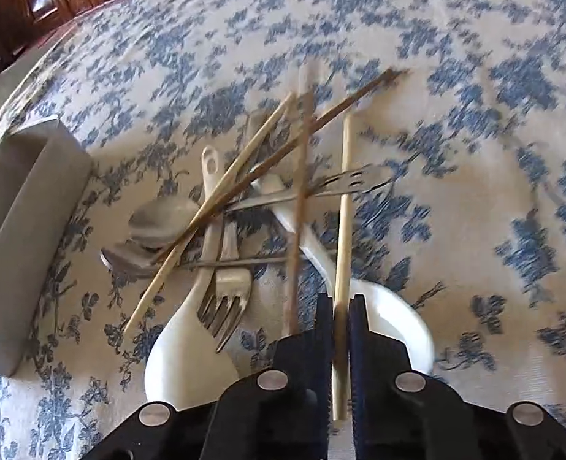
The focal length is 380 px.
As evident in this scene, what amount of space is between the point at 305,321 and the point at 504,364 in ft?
0.298

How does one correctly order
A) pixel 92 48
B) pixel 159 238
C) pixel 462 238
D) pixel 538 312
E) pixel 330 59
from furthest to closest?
pixel 92 48 > pixel 330 59 > pixel 159 238 > pixel 462 238 > pixel 538 312

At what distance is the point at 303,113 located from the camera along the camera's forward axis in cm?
24.9

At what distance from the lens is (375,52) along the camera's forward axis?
0.880 ft

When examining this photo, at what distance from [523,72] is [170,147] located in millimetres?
268

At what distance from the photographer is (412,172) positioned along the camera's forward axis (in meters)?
0.197

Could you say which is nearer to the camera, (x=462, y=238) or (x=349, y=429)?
(x=349, y=429)

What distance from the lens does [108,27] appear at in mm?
552

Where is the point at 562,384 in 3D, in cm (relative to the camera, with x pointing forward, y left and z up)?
(11.5, -11.2, -6.7)

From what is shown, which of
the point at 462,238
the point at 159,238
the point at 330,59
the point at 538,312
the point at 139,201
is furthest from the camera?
the point at 330,59

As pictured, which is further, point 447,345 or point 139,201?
point 139,201

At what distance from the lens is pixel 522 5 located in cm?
26.1

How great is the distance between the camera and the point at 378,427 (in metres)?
0.069

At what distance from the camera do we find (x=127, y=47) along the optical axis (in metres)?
0.445

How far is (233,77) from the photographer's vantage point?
11.99 inches

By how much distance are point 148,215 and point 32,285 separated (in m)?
0.113

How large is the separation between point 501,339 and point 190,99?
0.948ft

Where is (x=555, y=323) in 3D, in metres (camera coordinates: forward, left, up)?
(0.130, -0.116, -0.043)

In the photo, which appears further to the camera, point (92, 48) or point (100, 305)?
point (92, 48)

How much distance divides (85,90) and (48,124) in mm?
153

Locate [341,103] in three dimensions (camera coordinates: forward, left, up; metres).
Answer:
(0.243, -0.038, 0.085)

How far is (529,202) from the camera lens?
0.163m

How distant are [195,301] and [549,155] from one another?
20.9cm
